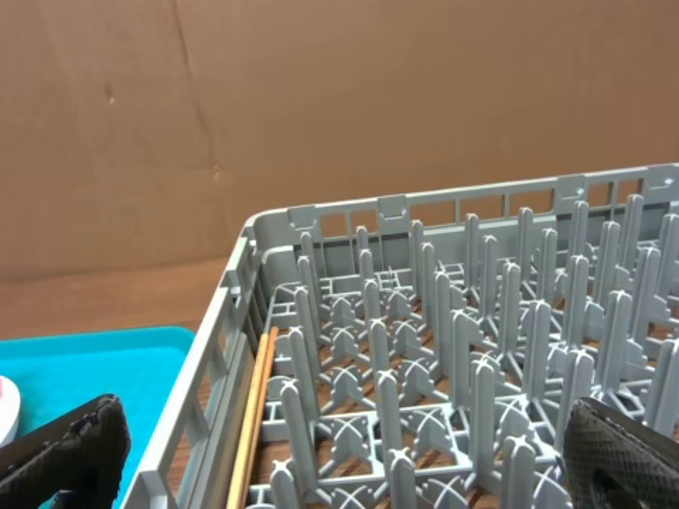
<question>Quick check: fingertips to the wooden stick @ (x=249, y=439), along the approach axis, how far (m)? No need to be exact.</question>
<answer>Around 0.15 m to go.</answer>
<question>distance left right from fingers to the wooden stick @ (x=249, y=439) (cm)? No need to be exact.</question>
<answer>Probably 6 cm left.</answer>
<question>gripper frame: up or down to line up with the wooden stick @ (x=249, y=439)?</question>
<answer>Move down.</answer>
